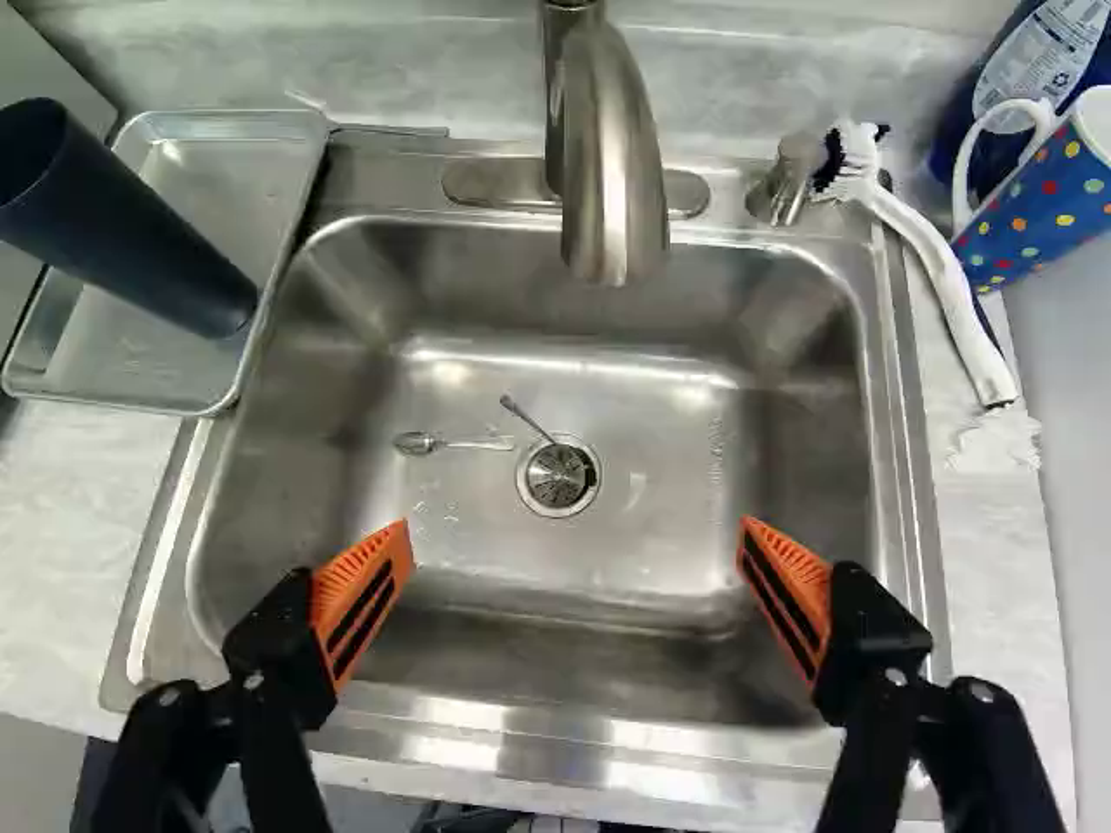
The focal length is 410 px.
Q: In a left-right mirrored copy of the photo, which side of the round steel drain is the dark cup on, left or right?
A: right
Q: Seen from the camera, in which direction would pushing the dark cup sideways never bring it nearer to the round steel drain: left or right?
A: left
Q: If fog creeps into the image from the top edge, which of the dark cup or the round steel drain is swallowed first?
A: the dark cup
Q: If a gradient fades the image to black at its bottom edge, which of the round steel drain or the dark cup would be dimmed more?
A: the round steel drain
